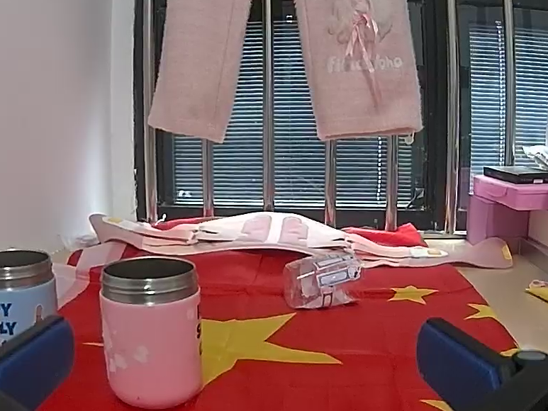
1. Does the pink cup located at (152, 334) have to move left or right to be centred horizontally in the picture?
right
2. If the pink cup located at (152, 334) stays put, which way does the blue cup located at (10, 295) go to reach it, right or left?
right
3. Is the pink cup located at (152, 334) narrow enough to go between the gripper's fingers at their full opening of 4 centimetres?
no
